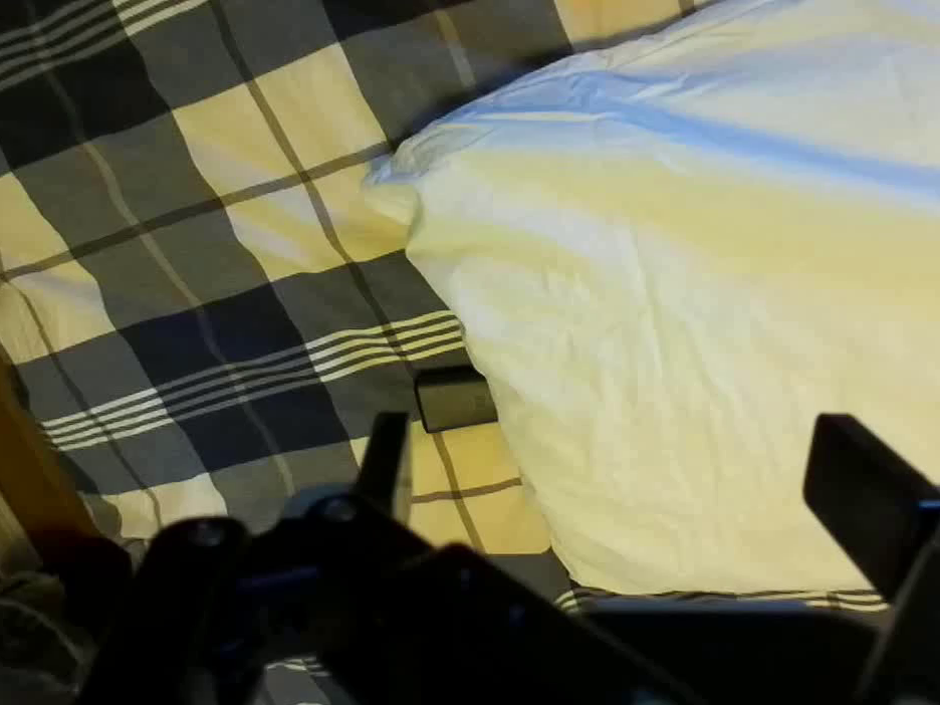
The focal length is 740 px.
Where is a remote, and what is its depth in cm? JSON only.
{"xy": [455, 398], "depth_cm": 63.0}
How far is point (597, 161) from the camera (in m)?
0.45
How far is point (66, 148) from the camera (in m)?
0.60
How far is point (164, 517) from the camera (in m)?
0.73
